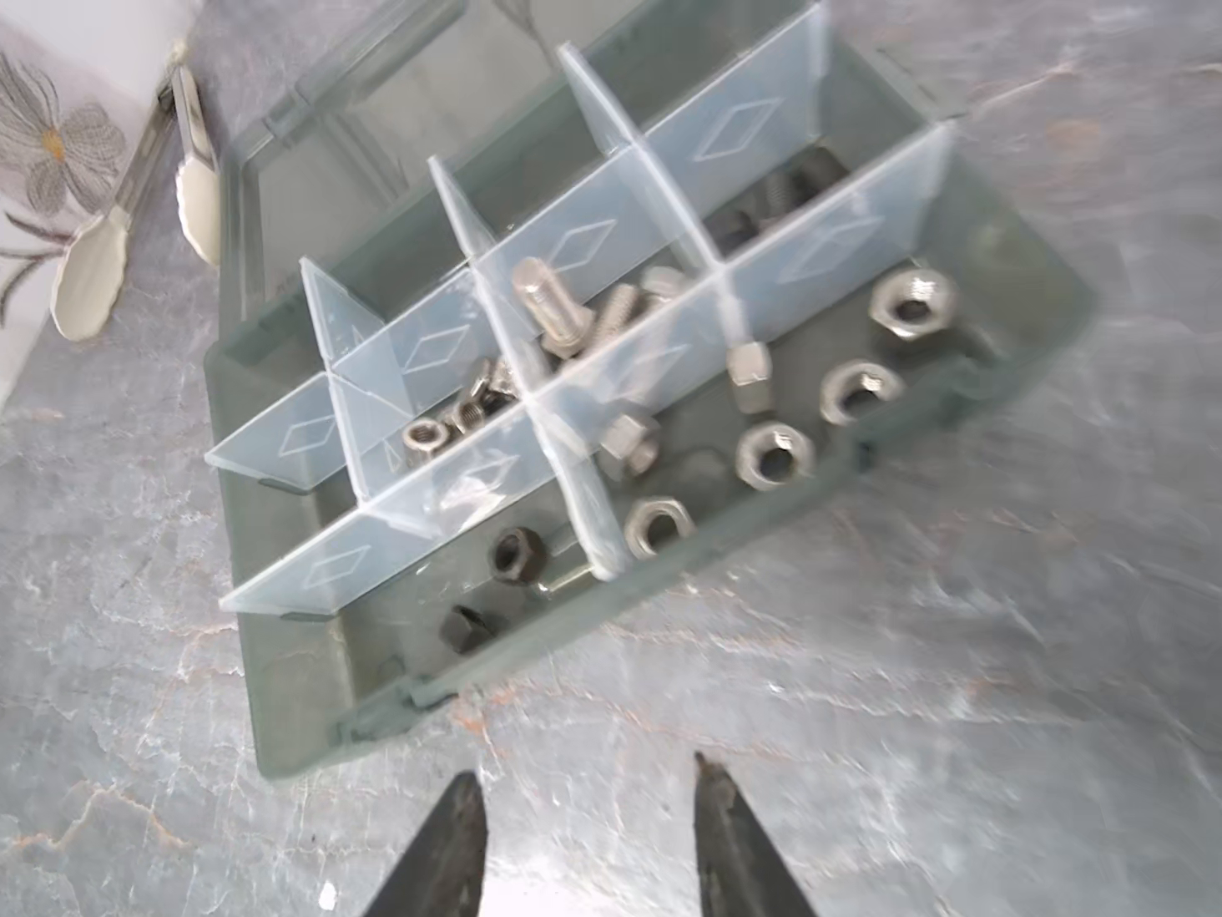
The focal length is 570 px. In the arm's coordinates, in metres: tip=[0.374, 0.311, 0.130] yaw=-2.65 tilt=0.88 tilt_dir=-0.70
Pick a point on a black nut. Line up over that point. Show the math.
Black nut: pixel (517, 558)
Going straight down, the gripper lands at: (715, 743)
Error right in the image ≈ -0.072 m
Error up in the image ≈ 0.064 m
Image right, in the arm's axes = (cos(yaw), sin(yaw)) = (cos(-2.65), sin(-2.65)) = (-0.882, -0.472)
Image up, in the arm's axes = (-sin(yaw), cos(yaw)) = (0.472, -0.882)
Move = error right · image right + error up · image up = -0.072 · (-0.882, -0.472) + 0.064 · (0.472, -0.882) = (0.094, -0.022) m
New position = tip + move = (0.374, 0.311) + (0.094, -0.022) = (0.468, 0.289) m
Length of the move = √(0.094² + (-0.022)²) = 0.097 m
Lined up before moving (within 0.02 m)? 0.097 ≥ 0.02, so no
